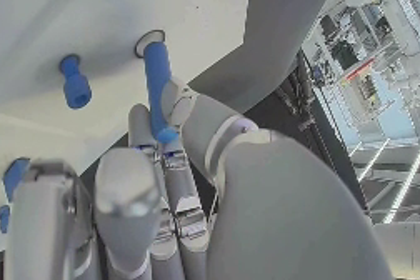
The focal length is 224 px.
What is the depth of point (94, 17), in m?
0.085
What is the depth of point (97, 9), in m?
0.082
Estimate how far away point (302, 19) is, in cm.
27.7
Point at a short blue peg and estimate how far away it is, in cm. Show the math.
Location: (75, 79)
Edges: (68, 56), (81, 108)
Size in the image = √((81 − 68)² + (108 − 56)²) = 54 px
Physical size ≈ 2.3 cm
Depth = focal length × physical size / size in the image = 224 × 2.3 / 54 = 9.5 cm
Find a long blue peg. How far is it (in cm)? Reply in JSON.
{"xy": [155, 82], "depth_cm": 12.2}
